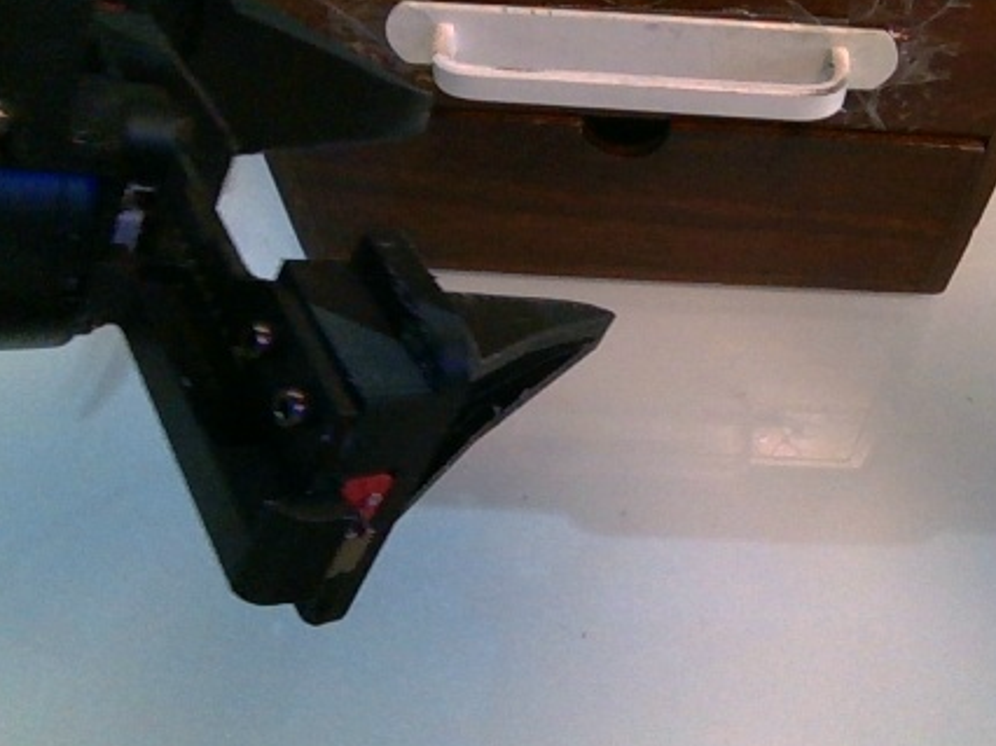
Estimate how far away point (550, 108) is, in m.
0.417
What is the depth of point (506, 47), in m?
0.373
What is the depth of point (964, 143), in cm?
41.7
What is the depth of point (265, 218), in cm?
52.2
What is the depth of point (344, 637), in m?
0.396
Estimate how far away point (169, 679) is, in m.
0.387
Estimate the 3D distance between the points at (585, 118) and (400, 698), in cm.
26.2
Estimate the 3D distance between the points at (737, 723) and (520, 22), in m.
0.305
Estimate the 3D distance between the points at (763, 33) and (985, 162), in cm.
13.3
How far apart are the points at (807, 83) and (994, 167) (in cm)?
12.4
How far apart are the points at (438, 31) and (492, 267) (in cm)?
13.9
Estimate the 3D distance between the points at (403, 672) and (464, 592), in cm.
4.0
